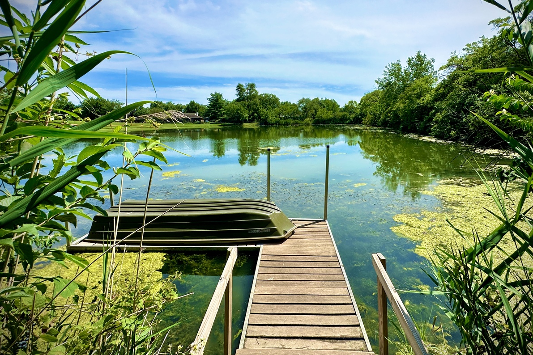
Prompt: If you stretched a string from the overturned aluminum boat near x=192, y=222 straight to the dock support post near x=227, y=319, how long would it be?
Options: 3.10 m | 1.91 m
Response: 1.91 m

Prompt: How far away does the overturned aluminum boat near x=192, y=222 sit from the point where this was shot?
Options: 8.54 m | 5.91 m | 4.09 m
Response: 4.09 m

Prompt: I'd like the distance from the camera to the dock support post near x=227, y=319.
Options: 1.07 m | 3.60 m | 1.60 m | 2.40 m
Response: 2.40 m

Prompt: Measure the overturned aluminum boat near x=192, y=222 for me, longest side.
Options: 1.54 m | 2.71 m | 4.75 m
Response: 2.71 m

